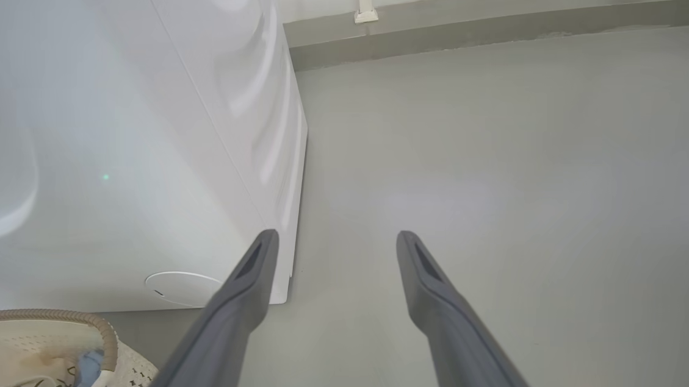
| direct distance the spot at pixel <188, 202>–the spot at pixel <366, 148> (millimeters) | 433 |
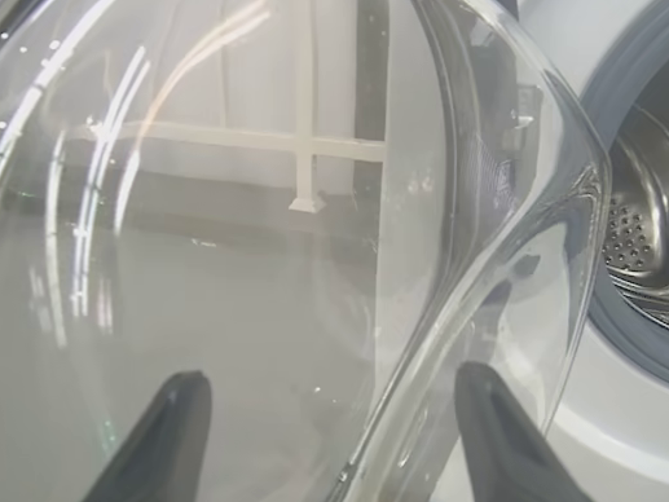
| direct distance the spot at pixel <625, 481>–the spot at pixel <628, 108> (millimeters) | 299 |
